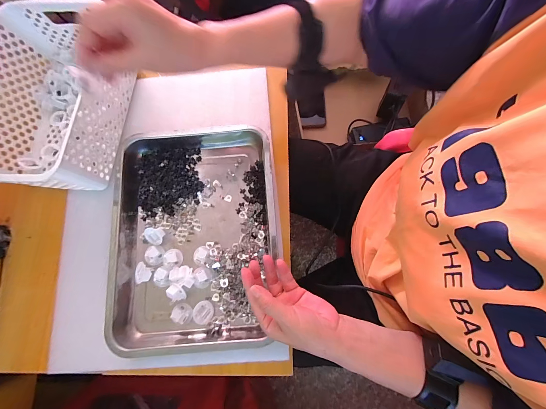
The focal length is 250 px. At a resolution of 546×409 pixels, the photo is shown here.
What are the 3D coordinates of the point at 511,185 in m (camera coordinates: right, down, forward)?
(0.183, -0.015, 0.189)

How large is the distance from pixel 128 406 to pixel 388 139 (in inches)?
59.79

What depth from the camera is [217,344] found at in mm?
383

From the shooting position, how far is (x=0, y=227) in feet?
1.57

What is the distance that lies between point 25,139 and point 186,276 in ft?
1.43

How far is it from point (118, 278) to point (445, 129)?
0.53 m

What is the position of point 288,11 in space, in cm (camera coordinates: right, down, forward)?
(1.9, -24.3, 31.0)

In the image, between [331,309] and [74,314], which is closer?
[331,309]

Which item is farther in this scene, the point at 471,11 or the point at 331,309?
the point at 331,309

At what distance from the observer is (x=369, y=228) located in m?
0.45

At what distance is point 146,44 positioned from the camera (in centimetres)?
26.4

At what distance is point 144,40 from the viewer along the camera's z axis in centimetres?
26.1

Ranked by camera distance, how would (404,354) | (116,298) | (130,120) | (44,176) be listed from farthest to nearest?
1. (130,120)
2. (116,298)
3. (44,176)
4. (404,354)

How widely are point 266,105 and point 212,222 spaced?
259 mm

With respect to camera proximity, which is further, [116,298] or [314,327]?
[116,298]

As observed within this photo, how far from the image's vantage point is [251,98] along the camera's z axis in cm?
50.8

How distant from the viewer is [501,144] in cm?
19.7

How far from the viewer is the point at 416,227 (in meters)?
0.29

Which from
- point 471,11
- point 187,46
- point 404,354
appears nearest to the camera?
point 471,11

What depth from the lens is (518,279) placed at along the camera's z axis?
0.19 m

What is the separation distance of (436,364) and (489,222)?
7.30 inches

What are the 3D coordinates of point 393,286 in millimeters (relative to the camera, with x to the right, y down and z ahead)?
(186, 126, 379)

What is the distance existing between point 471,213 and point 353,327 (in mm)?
204
